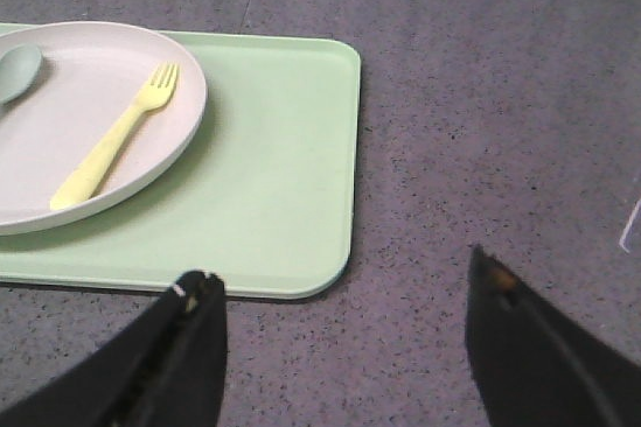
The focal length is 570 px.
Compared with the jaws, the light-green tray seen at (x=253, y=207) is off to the left.
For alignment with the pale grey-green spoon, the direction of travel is left.
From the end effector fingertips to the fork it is 0.377 m.
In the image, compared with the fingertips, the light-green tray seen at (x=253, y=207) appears higher.
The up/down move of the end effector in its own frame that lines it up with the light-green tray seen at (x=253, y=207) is 0.096 m down.
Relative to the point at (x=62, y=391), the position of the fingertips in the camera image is higher.
